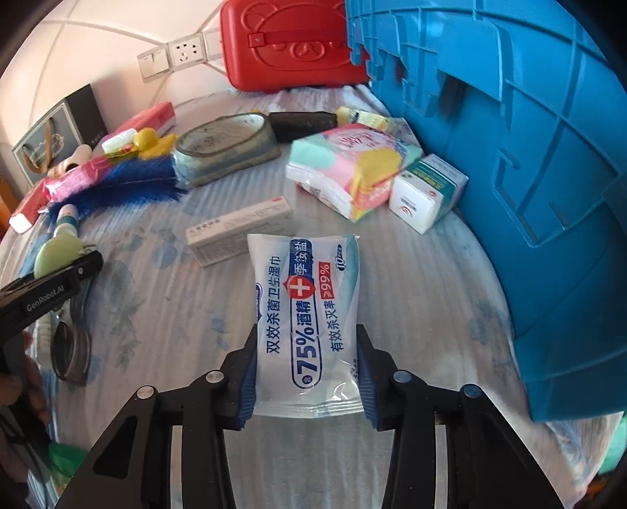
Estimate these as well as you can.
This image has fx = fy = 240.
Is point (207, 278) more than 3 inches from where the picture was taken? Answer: yes
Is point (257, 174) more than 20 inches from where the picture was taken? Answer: no
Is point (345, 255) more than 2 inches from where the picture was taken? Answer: yes
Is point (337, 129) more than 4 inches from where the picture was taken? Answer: yes
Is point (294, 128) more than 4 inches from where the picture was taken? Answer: yes
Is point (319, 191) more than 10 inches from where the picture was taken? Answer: no
